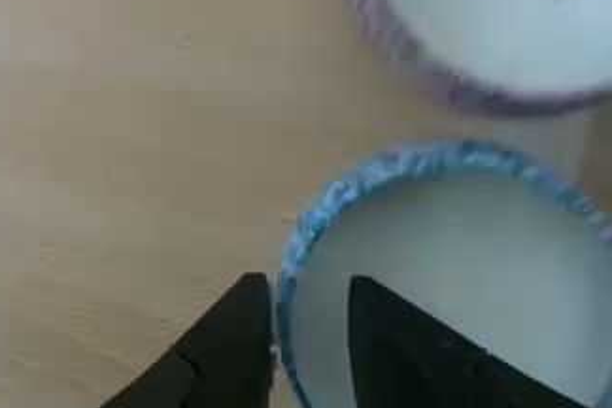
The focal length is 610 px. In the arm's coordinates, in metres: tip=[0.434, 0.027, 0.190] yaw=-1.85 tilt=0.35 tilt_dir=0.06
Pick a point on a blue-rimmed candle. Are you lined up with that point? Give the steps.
Blue-rimmed candle: at (459, 303)
Spot straight below the gripper: (313, 301)
Gap right in the picture ≈ 0.026 m
Gap up in the picture ≈ 0.000 m
Picture right, in the arm's axes = (cos(yaw), sin(yaw)) = (cos(-1.85), sin(-1.85)) = (-0.276, -0.961)
Picture up, in the arm's axes = (-sin(yaw), cos(yaw)) = (0.961, -0.276)
Move = gap right · picture right + gap up · picture up = 0.026 · (-0.276, -0.961) + 0.000 · (0.961, -0.276) = (-0.007, -0.025) m
Goal = tip + move = (0.434, 0.027) + (-0.007, -0.025) = (0.427, 0.002) m
Distance to move = √((-0.007)² + (-0.025)²) = 0.026 m
Lined up (within 0.02 m)? 0.026 ≥ 0.02, so no
